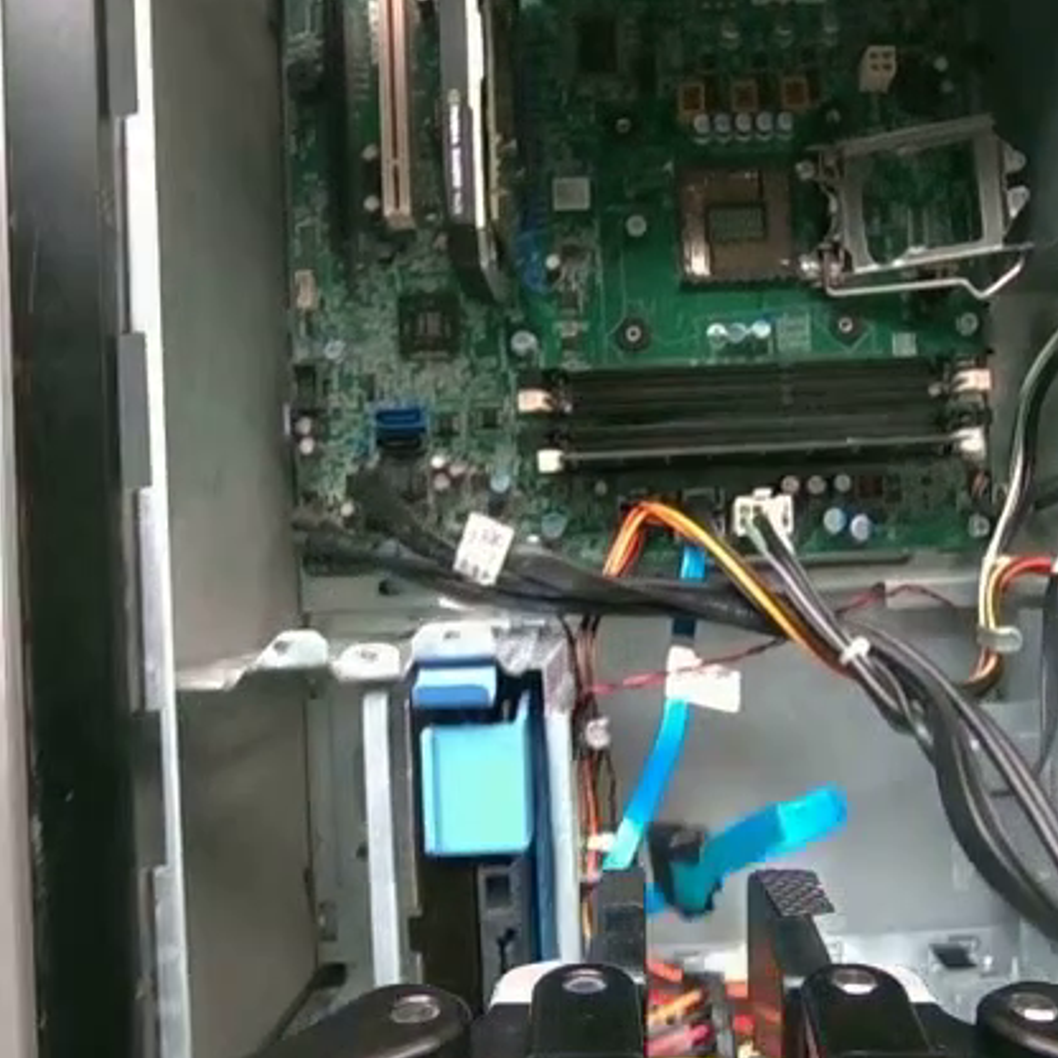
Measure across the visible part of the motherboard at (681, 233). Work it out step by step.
Real size ≈ 24.6 cm
Edges: (291, 233), (1005, 233)
Apparent size = 1005 - 291 = 714 px
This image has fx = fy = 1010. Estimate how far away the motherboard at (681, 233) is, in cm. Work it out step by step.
Distance = focal length · real size / apparent size = 1010 · 24.6 / 714 = 34.8 cm
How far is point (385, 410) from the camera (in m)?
0.35
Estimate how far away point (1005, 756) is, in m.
0.28
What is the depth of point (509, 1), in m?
0.34
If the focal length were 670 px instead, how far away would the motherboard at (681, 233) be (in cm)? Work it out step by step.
Distance = focal length · real size / apparent size = 670 · 24.6 / 714 = 23.1 cm
